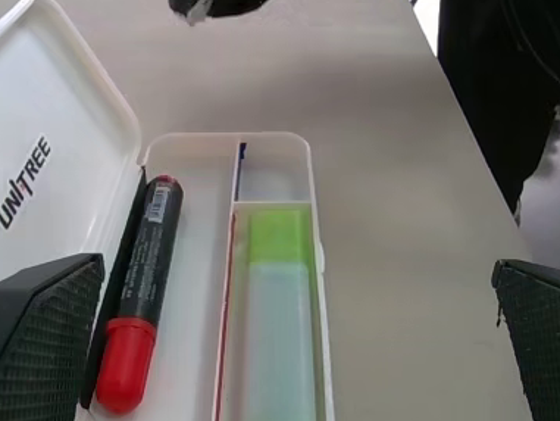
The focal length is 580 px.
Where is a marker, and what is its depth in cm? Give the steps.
Location: (133, 330)
Opposite edges: (122, 291), (162, 299)
Size in the image = sqrt((162 - 122)**2 + (299 - 291)**2) = 41 px
Actual size ~ 1.6 cm
Distance = focal length * actual size / size in the image = 580 * 1.6 / 41 = 22.6 cm
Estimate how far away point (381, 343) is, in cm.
22.0
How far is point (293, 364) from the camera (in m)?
0.20
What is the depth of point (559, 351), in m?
0.08
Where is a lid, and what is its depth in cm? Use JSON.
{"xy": [8, 171], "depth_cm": 20.0}
